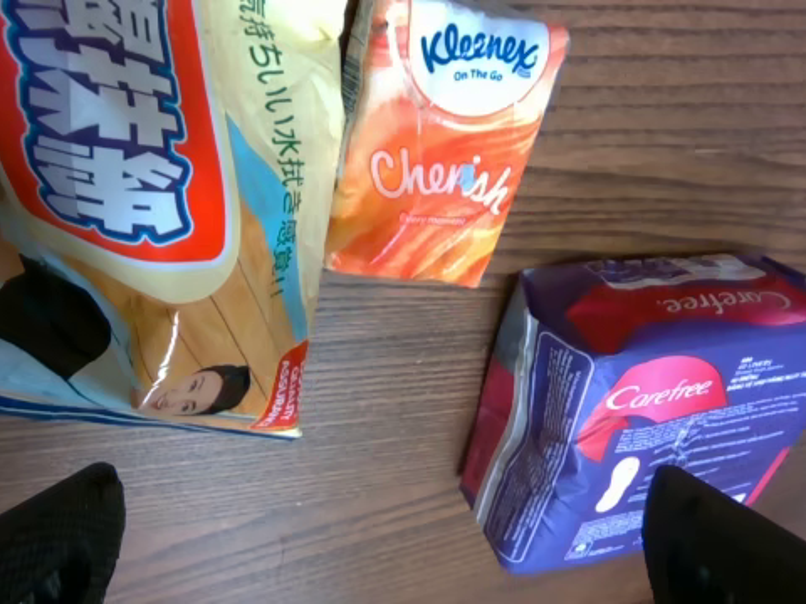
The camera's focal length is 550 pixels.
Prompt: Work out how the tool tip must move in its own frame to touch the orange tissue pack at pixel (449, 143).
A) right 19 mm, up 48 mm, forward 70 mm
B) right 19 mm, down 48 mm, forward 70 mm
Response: A

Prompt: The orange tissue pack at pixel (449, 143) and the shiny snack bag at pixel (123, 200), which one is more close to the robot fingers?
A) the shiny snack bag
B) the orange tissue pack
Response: A

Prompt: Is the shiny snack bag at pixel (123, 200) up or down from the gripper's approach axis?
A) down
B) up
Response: B

